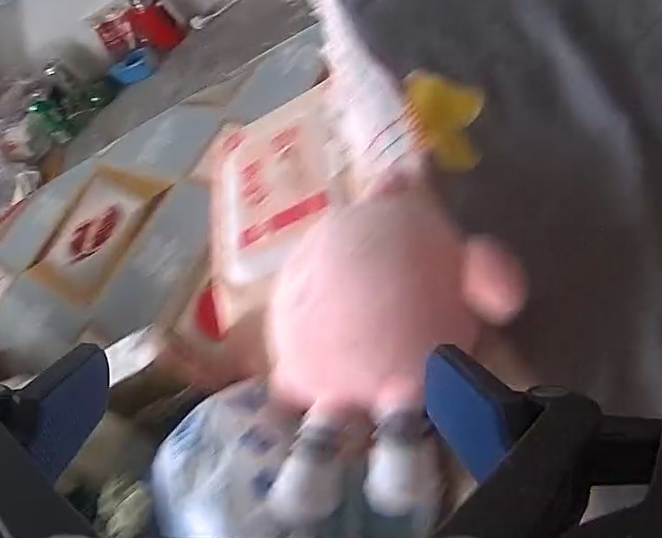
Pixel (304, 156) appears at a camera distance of 15.6 inches.
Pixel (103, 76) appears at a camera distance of 74.2 inches.
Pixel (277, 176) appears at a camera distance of 15.7 inches.
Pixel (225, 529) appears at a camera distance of 10.1 inches.
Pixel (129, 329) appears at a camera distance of 18.9 inches.
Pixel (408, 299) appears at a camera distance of 9.4 inches.
